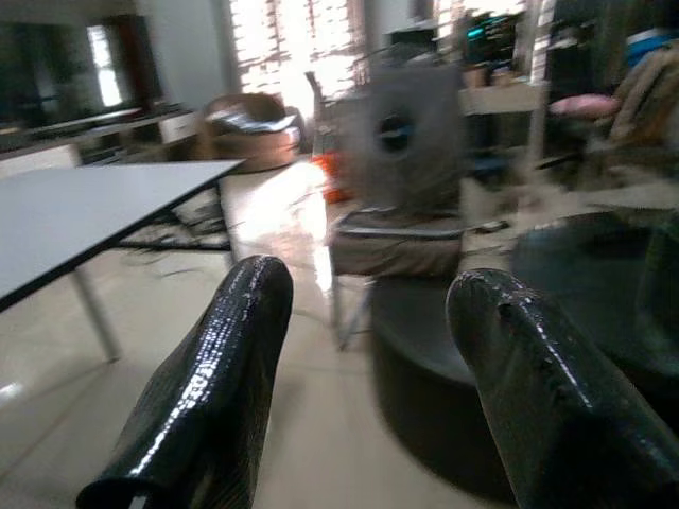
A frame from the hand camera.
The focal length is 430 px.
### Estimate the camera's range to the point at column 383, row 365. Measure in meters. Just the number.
0.969

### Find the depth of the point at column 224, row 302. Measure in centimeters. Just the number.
7.6

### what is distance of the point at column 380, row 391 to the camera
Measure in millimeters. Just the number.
1024

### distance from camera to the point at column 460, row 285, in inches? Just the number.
4.0

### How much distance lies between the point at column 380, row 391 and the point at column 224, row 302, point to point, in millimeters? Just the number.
1009

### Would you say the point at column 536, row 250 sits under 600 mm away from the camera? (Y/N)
N

